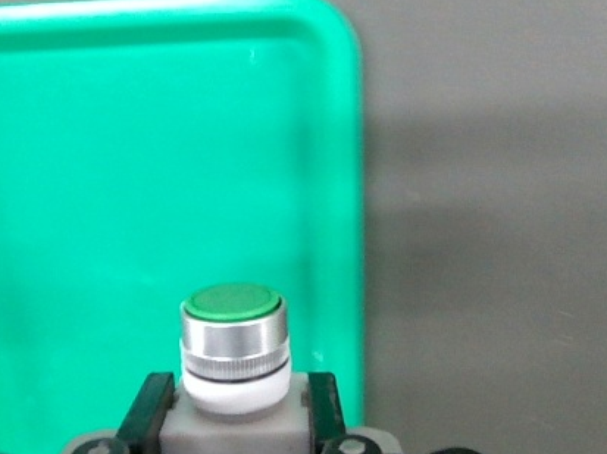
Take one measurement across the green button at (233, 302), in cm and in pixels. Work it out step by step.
Actual size ≈ 2.5 cm
Endpoints: (184, 302), (279, 302)
Apparent size = 279 - 184 = 95 px
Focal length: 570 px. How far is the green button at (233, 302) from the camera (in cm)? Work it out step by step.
Distance = focal length * actual size / apparent size = 570 * 2.5 / 95 = 15.0 cm
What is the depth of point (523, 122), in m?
0.328
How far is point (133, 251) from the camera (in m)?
0.355
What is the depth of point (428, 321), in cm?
37.0
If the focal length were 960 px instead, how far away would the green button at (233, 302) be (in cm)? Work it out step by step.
Distance = focal length * actual size / apparent size = 960 * 2.5 / 95 = 25.3 cm
